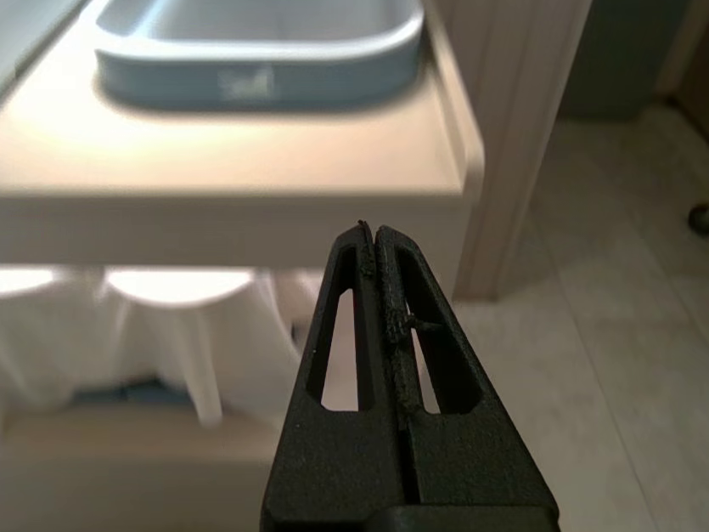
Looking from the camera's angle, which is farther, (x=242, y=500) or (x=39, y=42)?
(x=242, y=500)

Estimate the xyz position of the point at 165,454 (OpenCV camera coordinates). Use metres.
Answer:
(-0.282, 0.280, 0.807)

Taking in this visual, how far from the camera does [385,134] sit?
50.0 centimetres

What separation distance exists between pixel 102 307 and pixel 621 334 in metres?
1.297

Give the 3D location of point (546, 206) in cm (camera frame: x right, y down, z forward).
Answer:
(62.3, -19.1, 184.4)

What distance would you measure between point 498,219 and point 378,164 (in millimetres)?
957

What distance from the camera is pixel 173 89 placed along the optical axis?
1.683 feet

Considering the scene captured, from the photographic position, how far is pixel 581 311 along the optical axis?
153.6cm

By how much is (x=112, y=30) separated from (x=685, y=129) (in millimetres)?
2223

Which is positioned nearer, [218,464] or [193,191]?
[193,191]

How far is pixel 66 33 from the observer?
2.085 feet

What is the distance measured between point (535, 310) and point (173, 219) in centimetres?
125.9

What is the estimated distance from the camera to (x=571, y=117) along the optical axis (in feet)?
7.305

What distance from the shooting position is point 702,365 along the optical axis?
1.436 m

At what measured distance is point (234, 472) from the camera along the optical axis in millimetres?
830

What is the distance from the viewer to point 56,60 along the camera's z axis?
586mm

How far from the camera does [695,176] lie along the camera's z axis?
197.5 centimetres

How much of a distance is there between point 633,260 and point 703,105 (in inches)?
36.45

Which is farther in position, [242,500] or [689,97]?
[689,97]

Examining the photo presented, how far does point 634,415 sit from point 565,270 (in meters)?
0.462

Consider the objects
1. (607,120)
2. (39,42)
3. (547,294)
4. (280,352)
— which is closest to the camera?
(39,42)

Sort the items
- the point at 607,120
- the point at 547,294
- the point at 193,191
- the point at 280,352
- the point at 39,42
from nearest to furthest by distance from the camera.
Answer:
the point at 193,191, the point at 39,42, the point at 280,352, the point at 547,294, the point at 607,120

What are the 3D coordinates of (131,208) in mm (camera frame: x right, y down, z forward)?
(-184, -47, 449)
